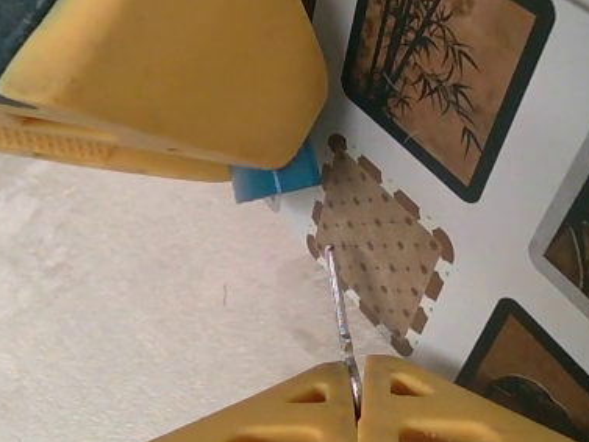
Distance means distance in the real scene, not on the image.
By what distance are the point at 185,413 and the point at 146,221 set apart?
7.0 cm

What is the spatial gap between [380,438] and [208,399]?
0.12 m

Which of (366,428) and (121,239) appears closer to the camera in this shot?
(366,428)

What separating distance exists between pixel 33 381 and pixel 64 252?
4.5 centimetres

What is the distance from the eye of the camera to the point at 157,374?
19.3 centimetres

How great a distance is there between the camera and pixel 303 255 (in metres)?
0.20

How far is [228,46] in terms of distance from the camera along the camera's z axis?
68mm

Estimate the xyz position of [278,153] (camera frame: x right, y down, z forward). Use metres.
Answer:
(-0.002, -0.010, 0.087)

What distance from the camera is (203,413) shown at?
7.24 inches

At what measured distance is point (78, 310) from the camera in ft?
0.69

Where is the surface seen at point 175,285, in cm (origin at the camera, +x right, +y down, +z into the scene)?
(-3.8, 2.0, 20.7)

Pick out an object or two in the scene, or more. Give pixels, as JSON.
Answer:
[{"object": "thin silvery metal strip", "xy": [341, 322]}, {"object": "bamboo tile", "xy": [447, 49]}]

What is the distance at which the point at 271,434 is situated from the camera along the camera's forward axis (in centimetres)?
7.5

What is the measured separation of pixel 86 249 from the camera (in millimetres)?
223

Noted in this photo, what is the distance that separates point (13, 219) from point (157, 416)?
0.328 ft

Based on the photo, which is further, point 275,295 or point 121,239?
point 121,239

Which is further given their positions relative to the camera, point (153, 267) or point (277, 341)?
point (153, 267)

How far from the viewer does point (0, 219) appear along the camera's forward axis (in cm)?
23.9
